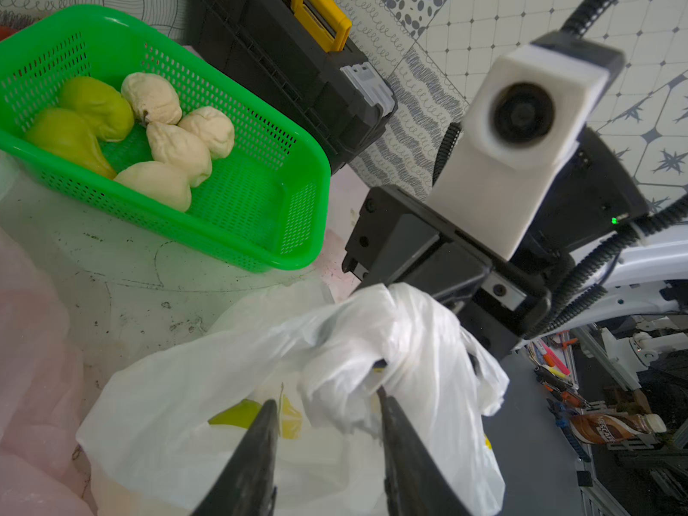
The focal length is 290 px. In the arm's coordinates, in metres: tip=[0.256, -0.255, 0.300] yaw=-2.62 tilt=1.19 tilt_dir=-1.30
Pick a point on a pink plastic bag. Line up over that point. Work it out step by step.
Pink plastic bag: pixel (2, 366)
Spot straight below the gripper: (330, 414)
Offset right in the image ≈ -0.139 m
Offset up in the image ≈ 0.043 m
Image right, in the arm's axes = (cos(yaw), sin(yaw)) = (cos(-2.62), sin(-2.62)) = (-0.867, -0.498)
Image up, in the arm's axes = (-sin(yaw), cos(yaw)) = (0.498, -0.867)
Move = offset right * image right + offset up * image up = -0.139 * (-0.867, -0.498) + 0.043 * (0.498, -0.867) = (0.142, 0.032) m
Goal = tip + move = (0.256, -0.255) + (0.142, 0.032) = (0.398, -0.223) m
Length of the move = sqrt(0.142^2 + 0.032^2) = 0.146 m
Already lined up (within 0.02 m)? 0.146 >= 0.02, so no
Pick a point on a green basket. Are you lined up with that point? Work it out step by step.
Green basket: pixel (254, 217)
Spot straight below the gripper: (330, 414)
Offset right in the image ≈ 0.023 m (measured in the arm's xy plane; from this camera angle, the point appears left of the landing spot)
Offset up in the image ≈ 0.312 m
Image right, in the arm's axes = (cos(yaw), sin(yaw)) = (cos(-2.62), sin(-2.62)) = (-0.867, -0.498)
Image up, in the arm's axes = (-sin(yaw), cos(yaw)) = (0.498, -0.867)
Move = offset right * image right + offset up * image up = 0.023 * (-0.867, -0.498) + 0.312 * (0.498, -0.867) = (0.135, -0.282) m
Goal = tip + move = (0.256, -0.255) + (0.135, -0.282) = (0.391, -0.537) m
Length of the move = sqrt(0.135^2 + (-0.282)^2) = 0.313 m
Lined up (within 0.02 m)? 0.313 >= 0.02, so no
